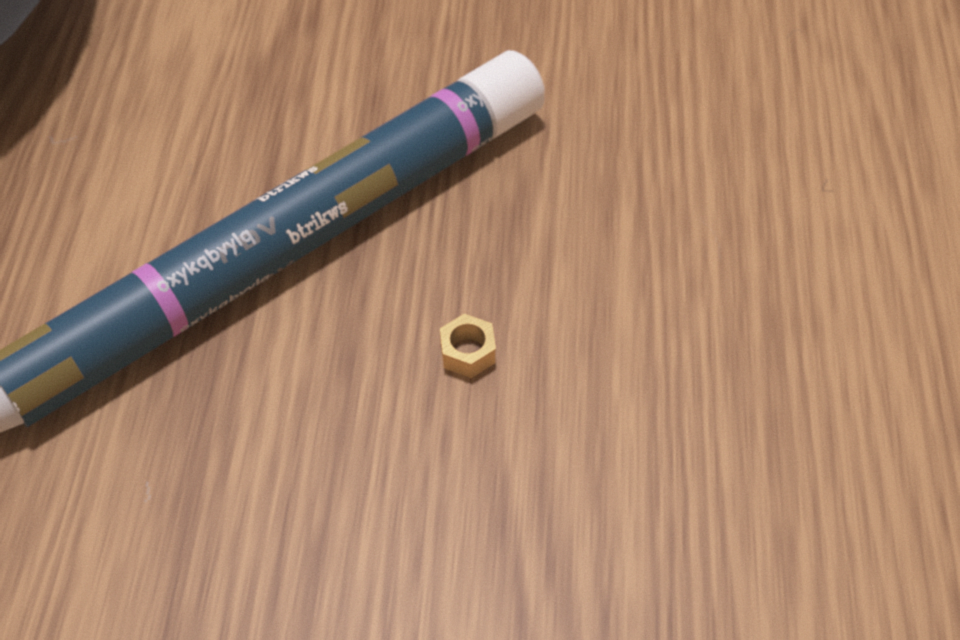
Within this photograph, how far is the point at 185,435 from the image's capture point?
222mm

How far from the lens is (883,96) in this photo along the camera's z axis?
0.886ft

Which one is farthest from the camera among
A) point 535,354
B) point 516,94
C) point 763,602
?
point 516,94

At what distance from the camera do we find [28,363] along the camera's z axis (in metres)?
0.214

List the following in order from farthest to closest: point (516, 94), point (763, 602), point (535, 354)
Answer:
point (516, 94)
point (535, 354)
point (763, 602)

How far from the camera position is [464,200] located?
0.253 meters

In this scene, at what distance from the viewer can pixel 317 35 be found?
0.922ft

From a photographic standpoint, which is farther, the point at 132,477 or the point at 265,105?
the point at 265,105

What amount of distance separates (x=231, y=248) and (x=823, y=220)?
11.6 cm

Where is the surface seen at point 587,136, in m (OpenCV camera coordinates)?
(0.023, -0.039, 0.263)

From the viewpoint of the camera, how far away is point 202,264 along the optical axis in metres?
0.227

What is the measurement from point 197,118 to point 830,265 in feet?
0.441

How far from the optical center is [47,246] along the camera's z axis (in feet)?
0.808

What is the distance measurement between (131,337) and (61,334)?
0.039ft

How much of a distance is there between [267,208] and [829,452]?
11.1 centimetres

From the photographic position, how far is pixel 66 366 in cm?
21.6

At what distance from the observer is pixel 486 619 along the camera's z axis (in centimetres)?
20.2

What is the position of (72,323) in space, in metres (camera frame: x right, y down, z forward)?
(-0.071, 0.001, 0.218)

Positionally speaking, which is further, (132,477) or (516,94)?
(516,94)

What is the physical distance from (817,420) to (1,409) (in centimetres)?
14.2

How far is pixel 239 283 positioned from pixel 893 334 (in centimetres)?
12.2

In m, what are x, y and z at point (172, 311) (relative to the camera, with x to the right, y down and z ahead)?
(-0.055, -0.002, 0.224)
